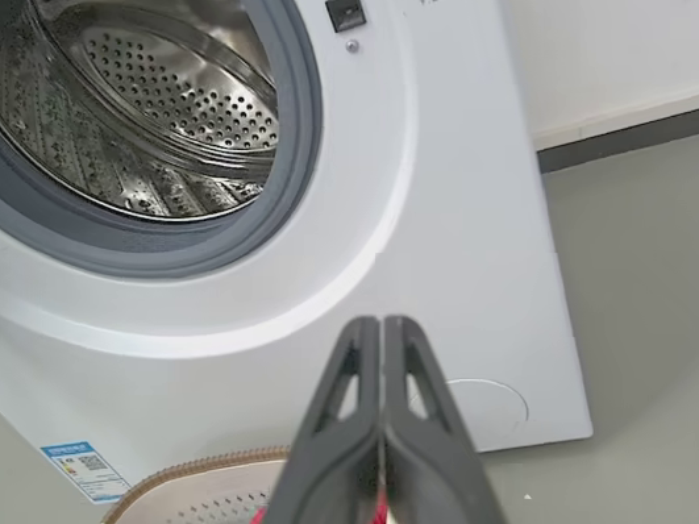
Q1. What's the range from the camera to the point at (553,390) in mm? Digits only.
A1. 601

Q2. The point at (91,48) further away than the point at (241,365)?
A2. yes

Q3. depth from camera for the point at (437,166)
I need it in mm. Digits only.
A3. 476

